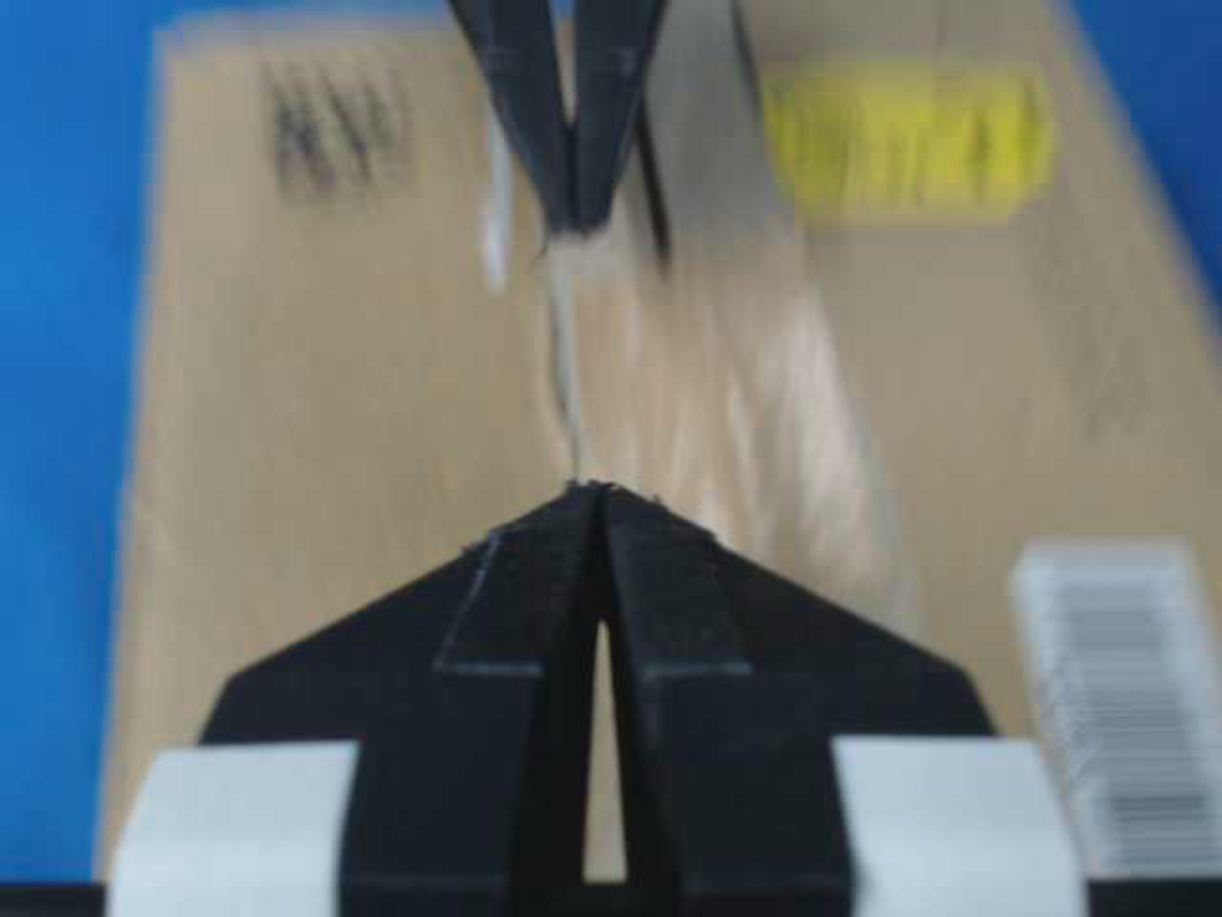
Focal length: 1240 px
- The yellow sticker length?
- Along its longest axis, the yellow sticker measures 6.4 cm.
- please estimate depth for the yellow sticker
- From the lens, the yellow sticker is about 26.8 cm away.
